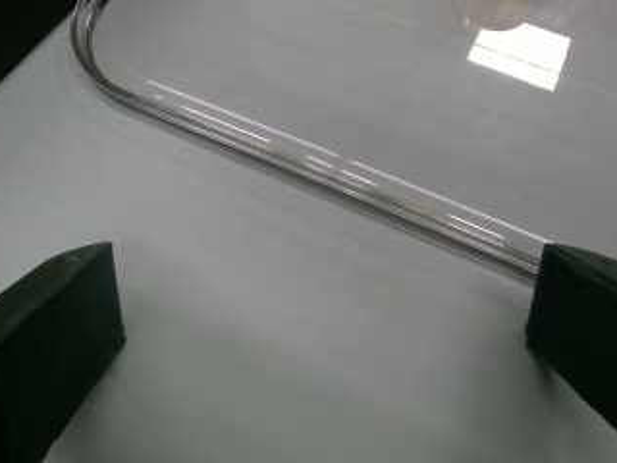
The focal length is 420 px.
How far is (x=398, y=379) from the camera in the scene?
0.415ft

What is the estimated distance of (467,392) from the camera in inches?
4.95

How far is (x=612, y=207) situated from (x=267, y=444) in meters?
0.14

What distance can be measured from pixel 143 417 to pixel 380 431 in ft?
0.23

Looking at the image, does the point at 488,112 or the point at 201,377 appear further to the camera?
the point at 488,112

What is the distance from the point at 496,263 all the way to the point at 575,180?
4.6 cm

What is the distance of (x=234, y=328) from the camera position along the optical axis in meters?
0.13

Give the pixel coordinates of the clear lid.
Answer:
[382, 80]

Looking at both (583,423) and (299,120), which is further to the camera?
(299,120)

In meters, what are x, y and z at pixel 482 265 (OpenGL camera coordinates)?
(0.058, -0.011, -0.142)

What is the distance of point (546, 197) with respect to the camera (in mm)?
151

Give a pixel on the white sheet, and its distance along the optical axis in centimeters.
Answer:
(267, 290), 13.5 centimeters

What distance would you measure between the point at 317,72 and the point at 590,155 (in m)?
0.11

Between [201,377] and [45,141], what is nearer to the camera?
[201,377]

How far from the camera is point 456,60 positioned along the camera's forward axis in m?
0.18

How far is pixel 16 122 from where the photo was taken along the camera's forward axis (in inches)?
6.23

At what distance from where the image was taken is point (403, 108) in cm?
16.5

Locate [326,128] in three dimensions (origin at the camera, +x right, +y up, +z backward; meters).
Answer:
(0.007, 0.039, -0.160)

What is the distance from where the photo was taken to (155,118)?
0.16 m
